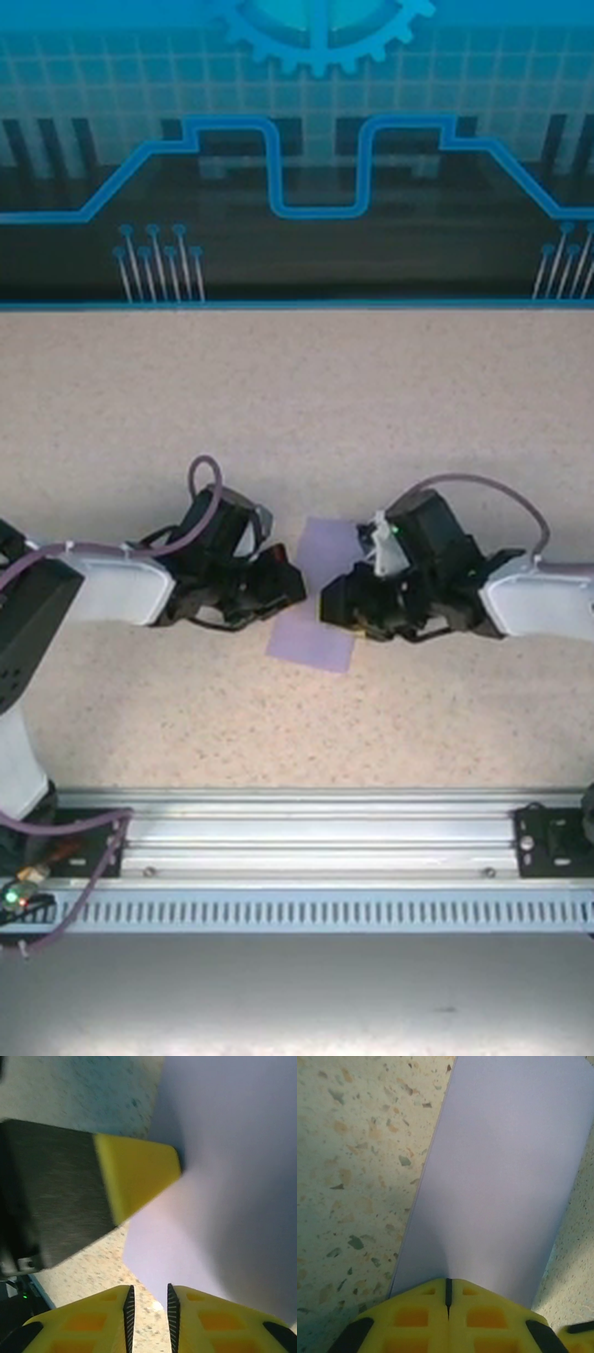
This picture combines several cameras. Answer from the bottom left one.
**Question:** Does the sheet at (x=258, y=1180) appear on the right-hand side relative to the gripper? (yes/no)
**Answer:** yes

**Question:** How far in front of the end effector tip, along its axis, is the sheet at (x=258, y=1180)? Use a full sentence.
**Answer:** The approach depth from the fingertips to the sheet at (x=258, y=1180) is about 1.5cm.

